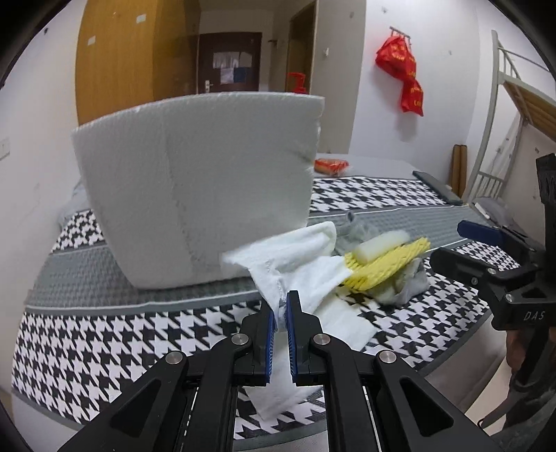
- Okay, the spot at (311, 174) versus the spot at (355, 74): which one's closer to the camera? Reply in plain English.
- The spot at (311, 174) is closest.
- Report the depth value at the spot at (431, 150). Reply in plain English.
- I'd say 1460 mm.
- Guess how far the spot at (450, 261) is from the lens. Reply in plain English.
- Roughly 108 mm from the viewpoint.
